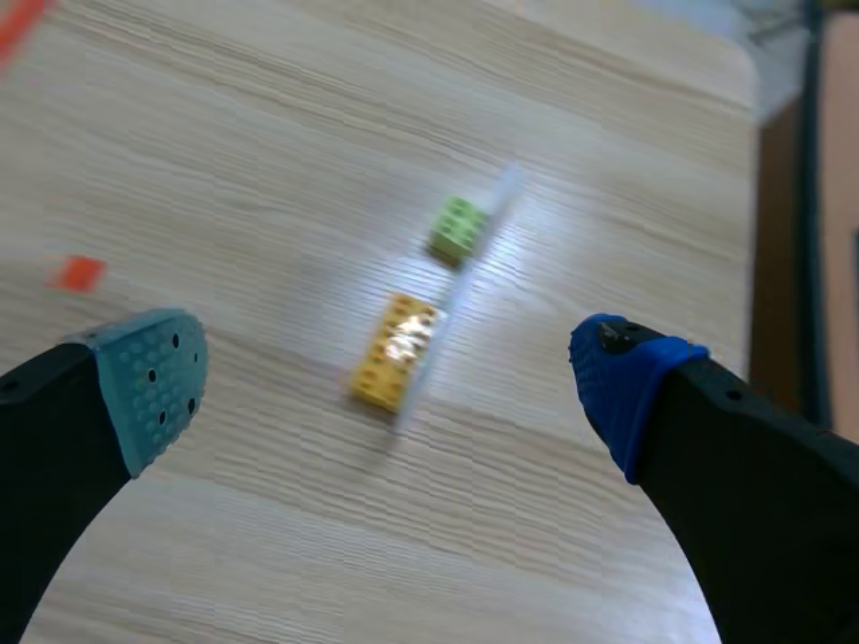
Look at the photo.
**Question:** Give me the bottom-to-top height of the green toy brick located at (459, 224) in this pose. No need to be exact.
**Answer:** ~2 centimetres

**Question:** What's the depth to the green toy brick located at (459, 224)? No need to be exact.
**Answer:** ~35 centimetres

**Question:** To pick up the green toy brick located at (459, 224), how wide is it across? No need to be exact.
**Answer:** ~3 centimetres

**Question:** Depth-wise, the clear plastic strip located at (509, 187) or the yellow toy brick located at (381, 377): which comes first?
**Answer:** The yellow toy brick

